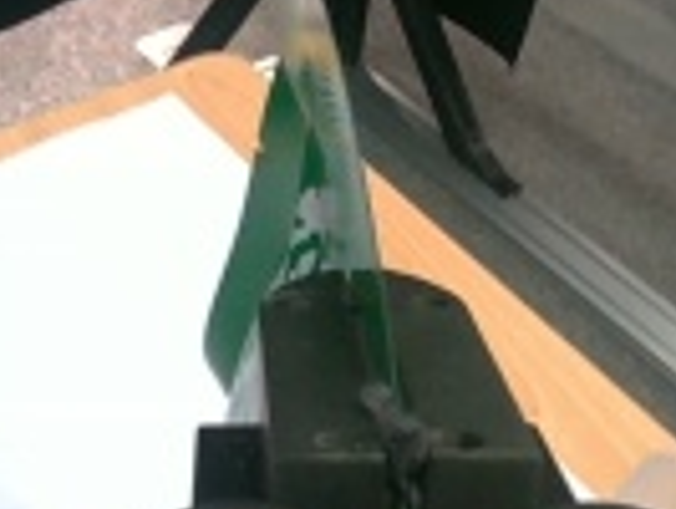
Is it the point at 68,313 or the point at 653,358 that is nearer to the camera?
the point at 68,313

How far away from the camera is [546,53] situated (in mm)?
1796

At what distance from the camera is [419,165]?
158.3 centimetres

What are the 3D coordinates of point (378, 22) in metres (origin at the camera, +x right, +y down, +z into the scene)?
(0.063, -0.379, 1.843)

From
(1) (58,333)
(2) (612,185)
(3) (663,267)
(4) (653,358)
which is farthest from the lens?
(2) (612,185)

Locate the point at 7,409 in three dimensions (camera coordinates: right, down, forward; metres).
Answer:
(-0.131, 0.061, 0.427)

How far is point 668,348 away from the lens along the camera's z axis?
1.39 metres

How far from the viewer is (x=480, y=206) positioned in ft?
5.02

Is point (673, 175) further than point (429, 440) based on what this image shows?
Yes

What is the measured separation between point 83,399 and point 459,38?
1.46 m

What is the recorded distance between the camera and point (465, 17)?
1.59 m

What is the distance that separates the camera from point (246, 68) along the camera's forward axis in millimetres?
616

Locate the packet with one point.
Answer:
(312, 160)

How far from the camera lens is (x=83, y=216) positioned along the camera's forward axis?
0.51 meters

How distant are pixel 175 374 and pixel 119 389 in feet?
0.08

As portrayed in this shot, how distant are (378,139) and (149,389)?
1.20 metres

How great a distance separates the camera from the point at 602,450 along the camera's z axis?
0.46 meters

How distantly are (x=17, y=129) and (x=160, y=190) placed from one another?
0.292 feet
